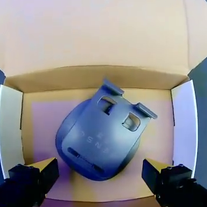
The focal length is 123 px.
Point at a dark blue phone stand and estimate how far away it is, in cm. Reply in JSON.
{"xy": [100, 137], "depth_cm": 10.5}
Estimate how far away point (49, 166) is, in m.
0.088
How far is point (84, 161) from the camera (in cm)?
10.6
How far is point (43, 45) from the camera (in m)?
0.079
